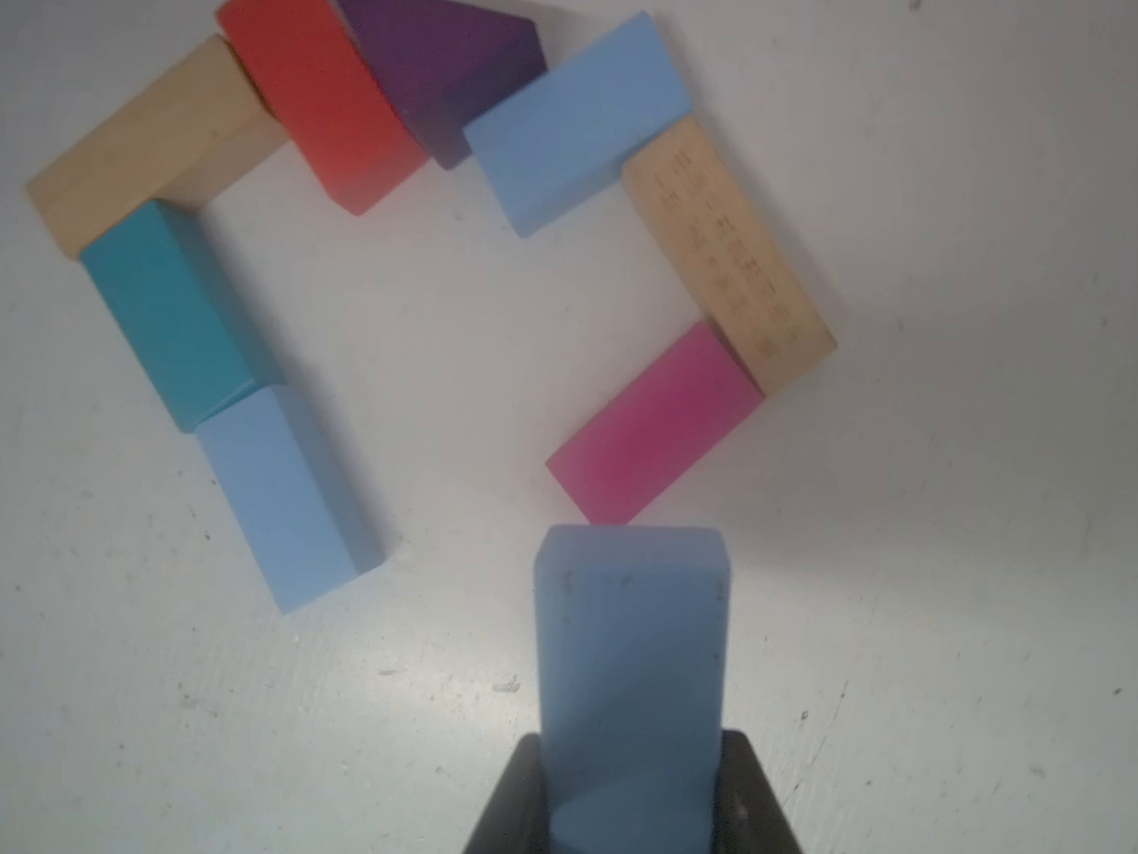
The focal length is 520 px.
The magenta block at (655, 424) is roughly 3 cm across.
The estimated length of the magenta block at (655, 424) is 6 cm.
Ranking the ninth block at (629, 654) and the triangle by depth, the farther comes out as the triangle.
